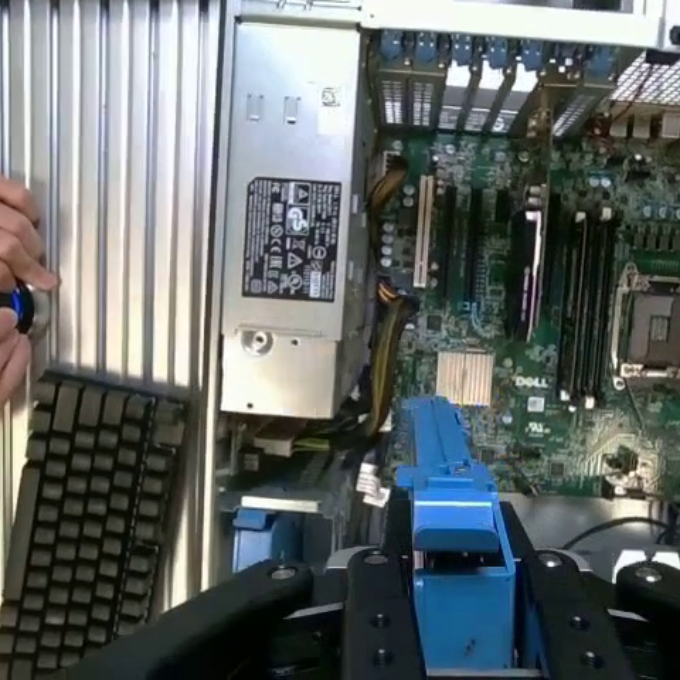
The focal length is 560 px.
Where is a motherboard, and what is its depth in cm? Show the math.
Position in the image: (611, 381)
Opposite edges: (568, 494), (585, 134)
Apparent size = √((585 − 568)² + (494 − 134)²) = 360 px
True size ≈ 29.3 cm
Distance from the camera = focal length × true size ÷ apparent size = 560 × 29.3 ÷ 360 = 45.6 cm
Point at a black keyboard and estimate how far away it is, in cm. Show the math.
Position in the image: (104, 445)
Opposite edges: (14, 524), (160, 548)
Apparent size = √((160 − 14)² + (548 − 524)²) = 148 px
True size ≈ 11.7 cm
Distance from the camera = focal length × true size ÷ apparent size = 560 × 11.7 ÷ 148 = 44.3 cm
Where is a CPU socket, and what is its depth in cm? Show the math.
Position in the image: (660, 310)
Opposite edges: (654, 380), (664, 275)
Apparent size = √((664 − 654)² + (380 − 275)²) = 105 px
True size ≈ 8.6 cm
Distance from the camera = focal length × true size ÷ apparent size = 560 × 8.6 ÷ 105 = 45.9 cm
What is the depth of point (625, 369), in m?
0.452
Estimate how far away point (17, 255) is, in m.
0.433
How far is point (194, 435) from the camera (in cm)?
47.9
